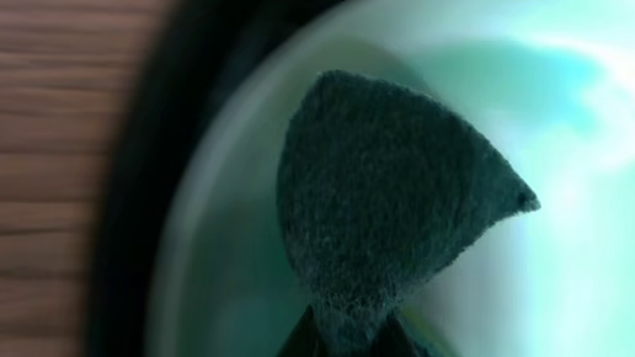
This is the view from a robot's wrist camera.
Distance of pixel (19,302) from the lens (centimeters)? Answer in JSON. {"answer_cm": 10.9}
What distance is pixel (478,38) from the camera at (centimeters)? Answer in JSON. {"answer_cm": 12.0}
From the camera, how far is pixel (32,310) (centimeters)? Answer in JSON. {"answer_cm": 10.9}
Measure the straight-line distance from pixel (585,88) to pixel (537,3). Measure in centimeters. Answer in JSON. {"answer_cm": 3.1}
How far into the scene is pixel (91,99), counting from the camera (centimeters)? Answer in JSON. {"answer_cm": 11.8}
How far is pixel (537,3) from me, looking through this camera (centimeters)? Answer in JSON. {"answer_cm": 11.8}
